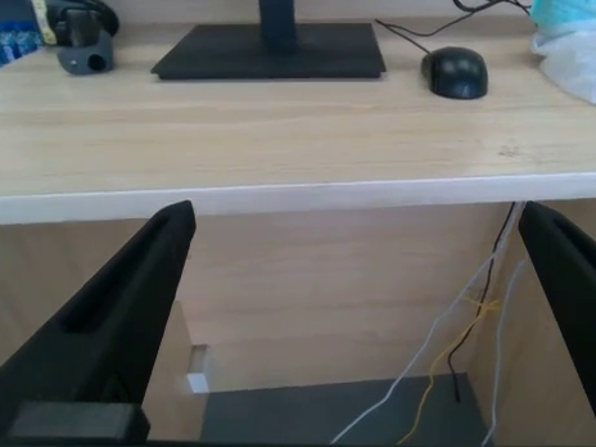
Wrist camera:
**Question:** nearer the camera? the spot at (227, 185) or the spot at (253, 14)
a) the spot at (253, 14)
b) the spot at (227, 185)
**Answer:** b)

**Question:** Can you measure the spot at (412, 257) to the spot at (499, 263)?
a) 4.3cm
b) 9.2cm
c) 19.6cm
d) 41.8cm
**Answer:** c)

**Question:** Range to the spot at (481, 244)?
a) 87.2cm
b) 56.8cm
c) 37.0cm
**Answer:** a)

